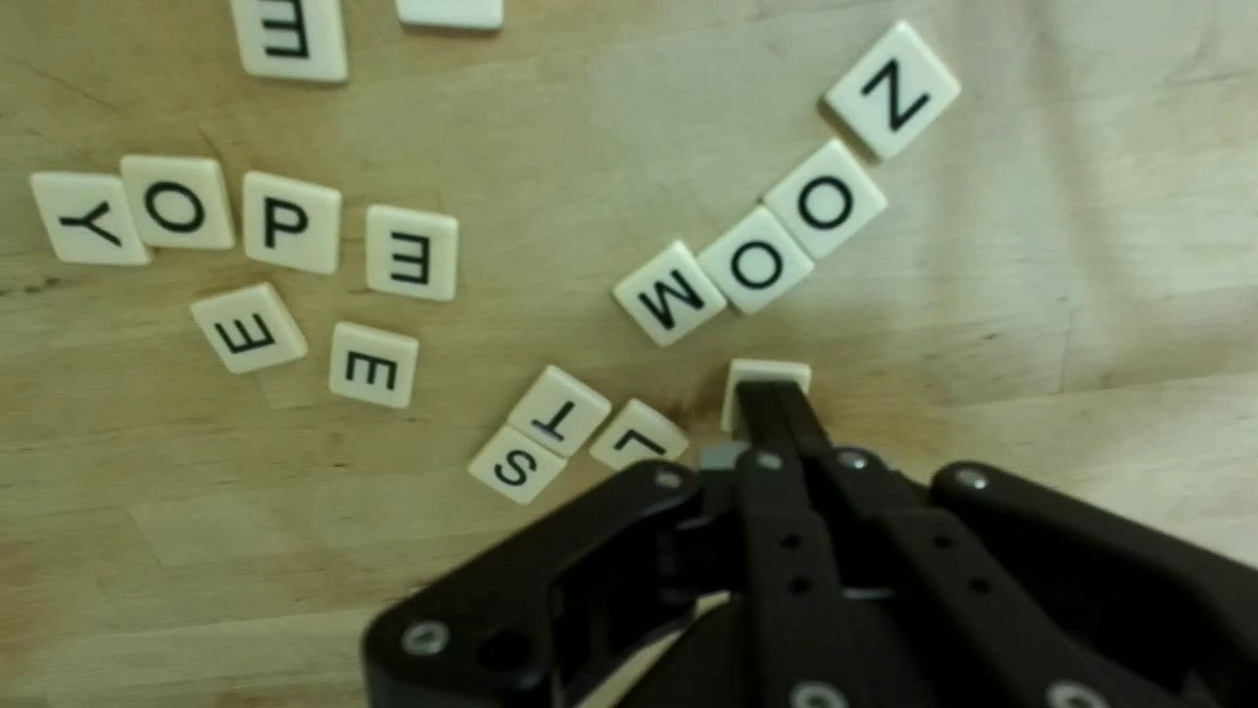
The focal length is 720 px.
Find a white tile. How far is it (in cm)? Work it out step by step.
Pixel: (897, 89)
Endpoints: (862, 58), (927, 126)
Apparent span = sqrt((927 - 862)^2 + (126 - 58)^2) = 94 px
Actual span: about 1.9 cm
Distance from the camera = focal length * actual span / apparent span = 720 * 1.9 / 94 = 14.6 cm
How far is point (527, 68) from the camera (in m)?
0.138
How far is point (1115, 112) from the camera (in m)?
0.142
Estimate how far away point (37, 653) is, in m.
0.222
